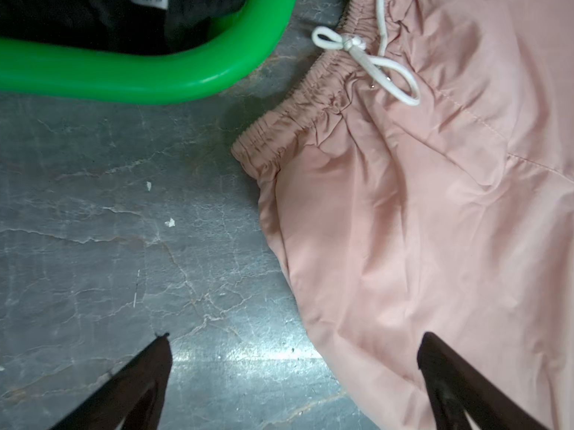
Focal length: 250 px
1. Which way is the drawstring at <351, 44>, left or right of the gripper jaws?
right
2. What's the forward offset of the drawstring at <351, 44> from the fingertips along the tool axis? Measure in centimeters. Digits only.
15.2
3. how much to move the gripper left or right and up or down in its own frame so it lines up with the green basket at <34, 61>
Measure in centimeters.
left 8.8, up 9.1
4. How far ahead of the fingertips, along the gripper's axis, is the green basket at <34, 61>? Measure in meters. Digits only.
0.037
